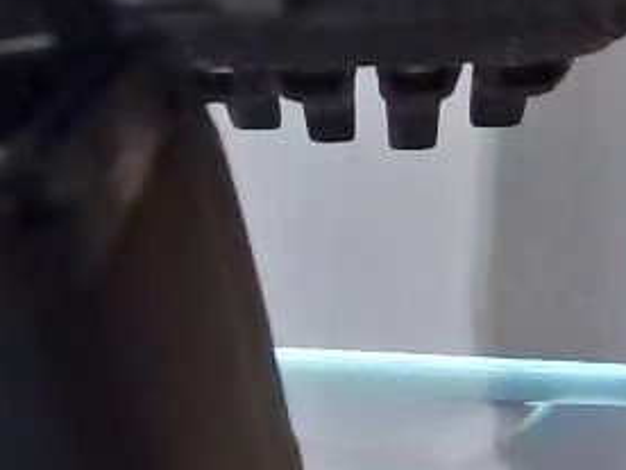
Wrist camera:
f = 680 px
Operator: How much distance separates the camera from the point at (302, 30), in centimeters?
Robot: I'd say 6.2 cm.
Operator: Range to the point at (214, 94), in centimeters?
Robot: That's 10.3 cm.
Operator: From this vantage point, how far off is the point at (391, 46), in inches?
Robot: Maybe 2.6 in.
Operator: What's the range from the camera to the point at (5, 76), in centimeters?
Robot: Close to 5.7 cm.
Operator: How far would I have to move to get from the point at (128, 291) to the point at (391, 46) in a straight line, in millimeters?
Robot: approx 35 mm
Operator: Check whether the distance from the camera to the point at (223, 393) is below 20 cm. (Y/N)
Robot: Y
